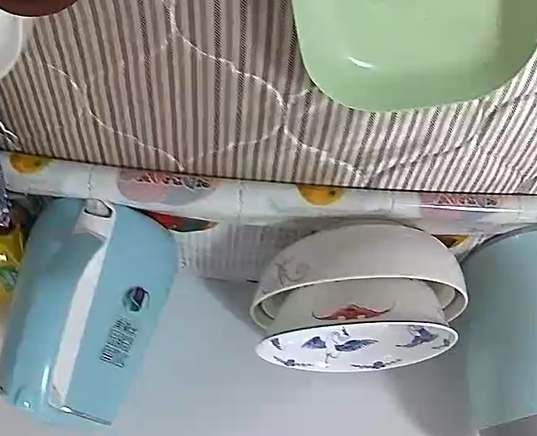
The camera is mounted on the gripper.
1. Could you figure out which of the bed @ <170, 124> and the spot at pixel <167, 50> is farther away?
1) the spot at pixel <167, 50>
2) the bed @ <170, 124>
2)
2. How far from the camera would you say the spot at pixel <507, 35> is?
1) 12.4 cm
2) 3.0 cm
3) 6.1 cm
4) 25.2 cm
4)
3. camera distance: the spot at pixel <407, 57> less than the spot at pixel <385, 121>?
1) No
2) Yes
2)
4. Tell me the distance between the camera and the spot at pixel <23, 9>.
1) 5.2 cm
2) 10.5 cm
2)
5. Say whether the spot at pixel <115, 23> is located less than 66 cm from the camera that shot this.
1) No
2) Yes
2)
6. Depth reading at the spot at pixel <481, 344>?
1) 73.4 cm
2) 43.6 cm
2)
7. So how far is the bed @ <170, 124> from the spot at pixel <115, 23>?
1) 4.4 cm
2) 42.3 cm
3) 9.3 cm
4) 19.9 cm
3)
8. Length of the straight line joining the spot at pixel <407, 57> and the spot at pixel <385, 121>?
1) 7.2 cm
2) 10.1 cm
1)
